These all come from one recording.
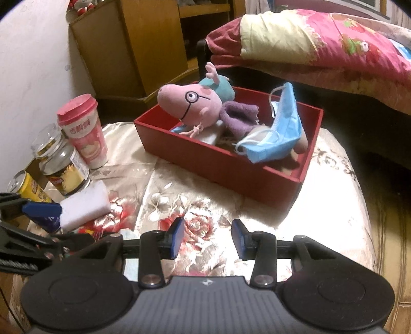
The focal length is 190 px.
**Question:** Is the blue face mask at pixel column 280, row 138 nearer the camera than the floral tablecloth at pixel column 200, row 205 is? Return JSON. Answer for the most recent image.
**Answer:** {"answer": true}

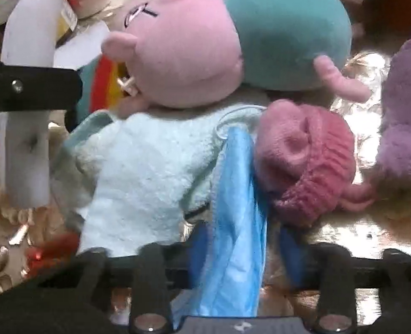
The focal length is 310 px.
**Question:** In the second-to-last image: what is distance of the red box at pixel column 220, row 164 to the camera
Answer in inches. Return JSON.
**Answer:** {"answer_in": 10}

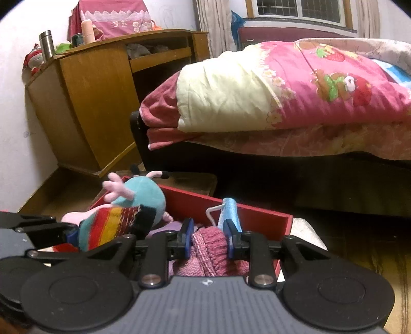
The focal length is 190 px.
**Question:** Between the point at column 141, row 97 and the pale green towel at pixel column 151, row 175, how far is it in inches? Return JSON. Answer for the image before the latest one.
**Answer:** {"answer_in": 2}

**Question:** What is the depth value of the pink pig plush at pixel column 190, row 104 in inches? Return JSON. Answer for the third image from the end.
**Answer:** {"answer_in": 11}

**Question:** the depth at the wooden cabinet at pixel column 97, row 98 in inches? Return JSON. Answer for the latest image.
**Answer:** {"answer_in": 24}

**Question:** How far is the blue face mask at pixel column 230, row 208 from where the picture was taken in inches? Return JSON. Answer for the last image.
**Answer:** {"answer_in": 6}

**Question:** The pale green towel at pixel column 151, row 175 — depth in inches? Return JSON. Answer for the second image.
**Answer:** {"answer_in": 6}

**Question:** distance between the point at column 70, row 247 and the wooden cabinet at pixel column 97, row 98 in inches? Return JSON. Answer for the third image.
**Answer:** {"answer_in": 24}

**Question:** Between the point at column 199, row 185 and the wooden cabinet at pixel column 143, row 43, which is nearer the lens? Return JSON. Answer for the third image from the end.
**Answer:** {"answer": "point at column 199, row 185"}

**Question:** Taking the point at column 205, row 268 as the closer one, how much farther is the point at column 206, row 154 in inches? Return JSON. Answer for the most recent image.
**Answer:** {"answer_in": 11}

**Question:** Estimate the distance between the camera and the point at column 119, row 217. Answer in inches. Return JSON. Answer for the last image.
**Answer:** {"answer_in": 6}

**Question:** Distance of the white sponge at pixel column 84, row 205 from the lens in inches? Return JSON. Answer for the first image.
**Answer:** {"answer_in": 10}

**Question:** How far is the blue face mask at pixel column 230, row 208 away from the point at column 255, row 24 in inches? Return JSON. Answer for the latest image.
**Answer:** {"answer_in": 110}

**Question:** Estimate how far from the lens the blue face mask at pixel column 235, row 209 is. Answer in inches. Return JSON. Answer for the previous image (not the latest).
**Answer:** {"answer_in": 5}

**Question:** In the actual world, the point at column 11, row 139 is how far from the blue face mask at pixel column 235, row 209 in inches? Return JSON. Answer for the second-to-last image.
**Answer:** {"answer_in": 4}

